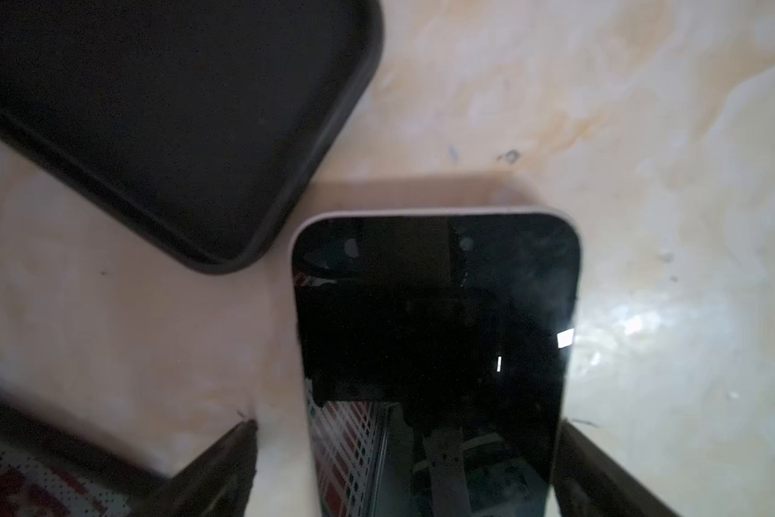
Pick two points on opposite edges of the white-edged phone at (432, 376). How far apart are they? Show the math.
Physical size ~ 7.1 cm
Opposite edges: (304, 376), (566, 376)
Size in the image = 566 - 304 = 262 px
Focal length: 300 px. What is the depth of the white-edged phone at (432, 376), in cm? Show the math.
Distance from the camera = focal length * physical size / size in the image = 300 * 7.1 / 262 = 8.1 cm
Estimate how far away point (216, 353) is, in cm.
9.1
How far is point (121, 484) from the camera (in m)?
0.097
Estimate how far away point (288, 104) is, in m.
0.072
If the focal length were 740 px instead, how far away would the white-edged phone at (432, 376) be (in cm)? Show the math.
Distance from the camera = focal length * physical size / size in the image = 740 * 7.1 / 262 = 20.1 cm
